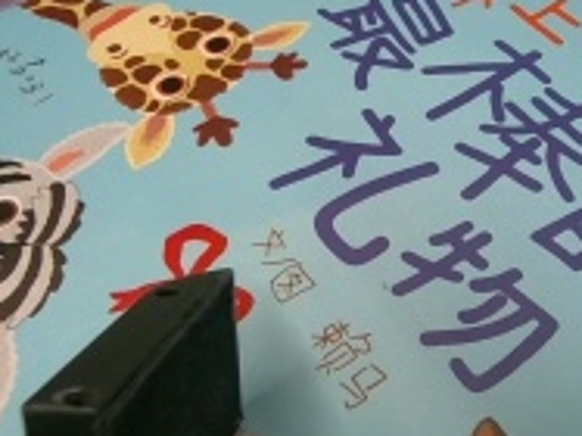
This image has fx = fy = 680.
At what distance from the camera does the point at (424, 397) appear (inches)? 3.9 inches
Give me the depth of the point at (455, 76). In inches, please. 5.5 inches
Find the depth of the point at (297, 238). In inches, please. 4.8 inches
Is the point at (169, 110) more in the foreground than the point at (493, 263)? no
